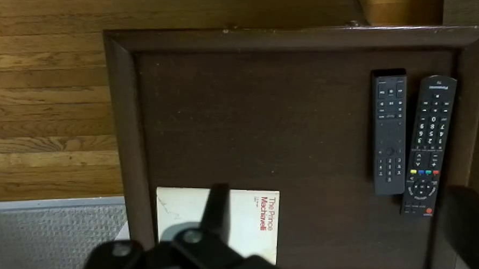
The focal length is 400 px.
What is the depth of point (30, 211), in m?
1.364
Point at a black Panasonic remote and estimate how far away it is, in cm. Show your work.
Location: (430, 144)
Opposite edges: (417, 213), (440, 75)
Size in pixels = sqrt((440 - 417)^2 + (213 - 75)^2) = 140 px
True size: about 20.4 cm
Distance from the camera = focal length * true size / size in pixels = 400 * 20.4 / 140 = 58.3 cm
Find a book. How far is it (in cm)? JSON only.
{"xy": [250, 219], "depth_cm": 62.2}
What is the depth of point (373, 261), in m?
0.649
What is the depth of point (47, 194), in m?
1.358
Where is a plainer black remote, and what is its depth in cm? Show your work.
Location: (389, 131)
Opposite edges: (389, 69), (389, 195)
Size in pixels = 195 - 69 = 126 px
True size: about 18.1 cm
Distance from the camera = focal length * true size / size in pixels = 400 * 18.1 / 126 = 57.5 cm
